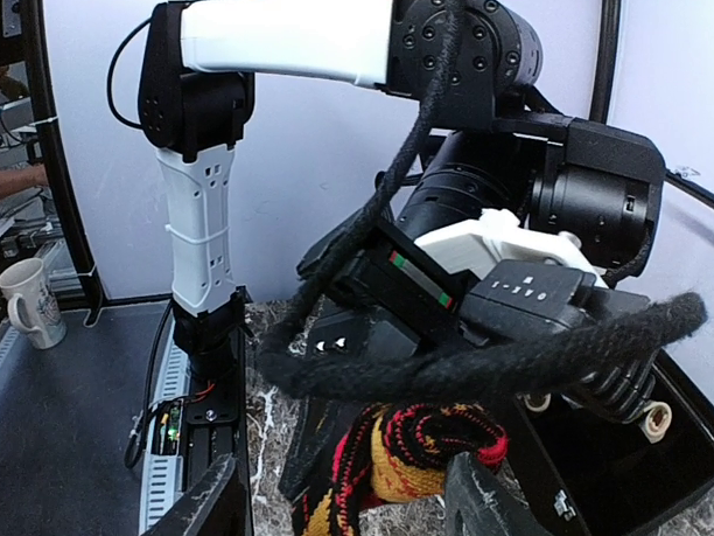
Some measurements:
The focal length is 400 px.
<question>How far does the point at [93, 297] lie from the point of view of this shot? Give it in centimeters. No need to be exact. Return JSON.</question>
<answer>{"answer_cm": 63}</answer>
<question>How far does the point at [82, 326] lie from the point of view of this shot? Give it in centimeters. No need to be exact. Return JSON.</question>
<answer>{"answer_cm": 60}</answer>
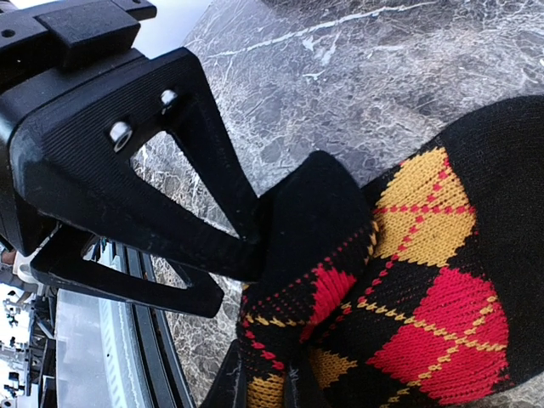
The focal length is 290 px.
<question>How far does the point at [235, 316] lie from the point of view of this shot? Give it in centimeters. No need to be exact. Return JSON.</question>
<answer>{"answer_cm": 13}</answer>
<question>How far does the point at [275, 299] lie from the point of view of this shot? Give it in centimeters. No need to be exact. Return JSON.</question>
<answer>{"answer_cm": 8}</answer>
